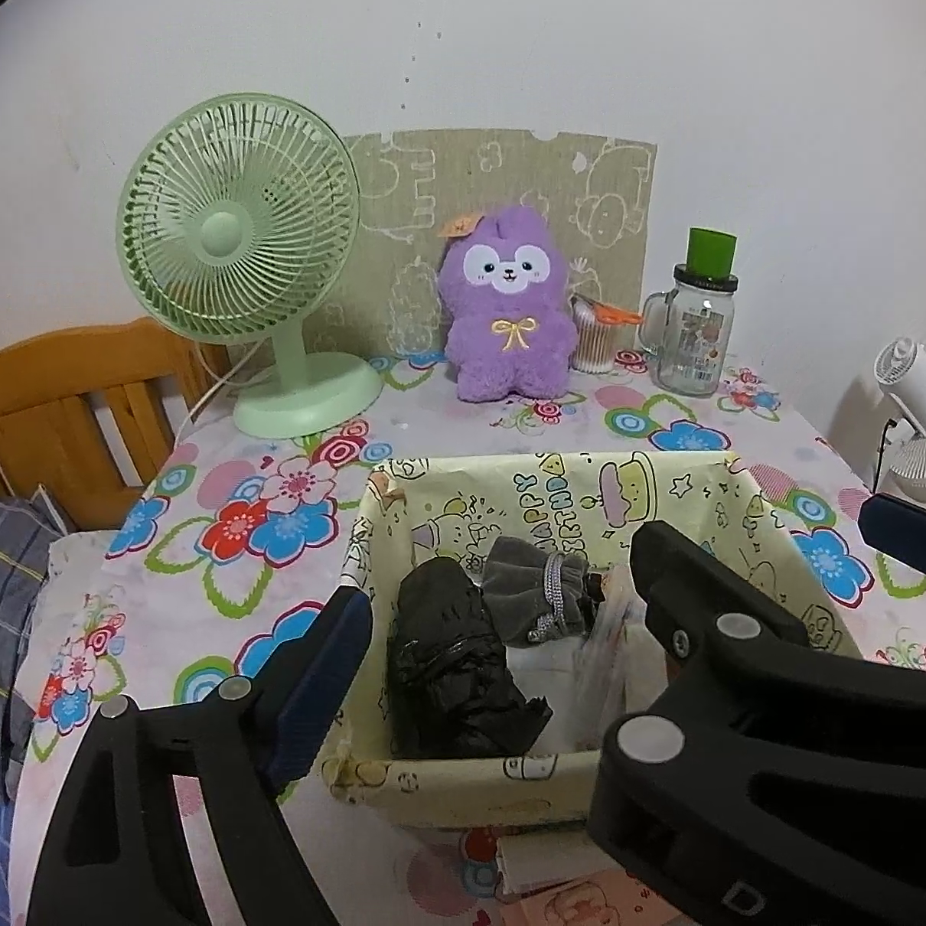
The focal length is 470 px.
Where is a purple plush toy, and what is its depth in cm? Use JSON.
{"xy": [508, 314], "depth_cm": 45.1}
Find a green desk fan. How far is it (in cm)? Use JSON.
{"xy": [244, 260], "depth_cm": 28.5}
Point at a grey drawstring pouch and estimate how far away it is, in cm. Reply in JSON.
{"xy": [542, 589], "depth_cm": 21.3}
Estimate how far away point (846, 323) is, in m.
0.643
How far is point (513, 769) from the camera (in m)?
0.112
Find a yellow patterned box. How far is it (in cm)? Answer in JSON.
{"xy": [442, 772], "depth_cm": 11.0}
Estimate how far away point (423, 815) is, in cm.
12.0
